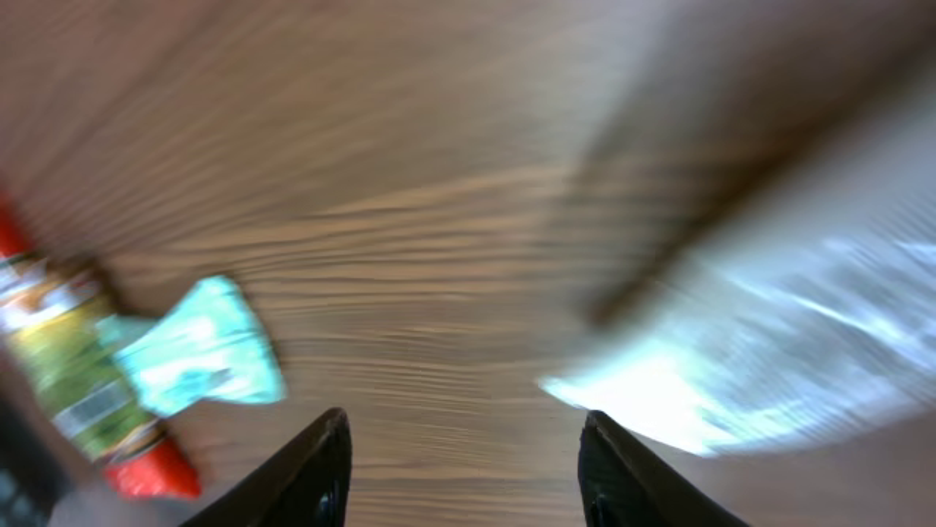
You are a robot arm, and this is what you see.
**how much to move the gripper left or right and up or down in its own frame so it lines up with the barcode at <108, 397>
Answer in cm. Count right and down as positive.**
-26.1, 16.2

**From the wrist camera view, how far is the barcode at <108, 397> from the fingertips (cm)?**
36.5

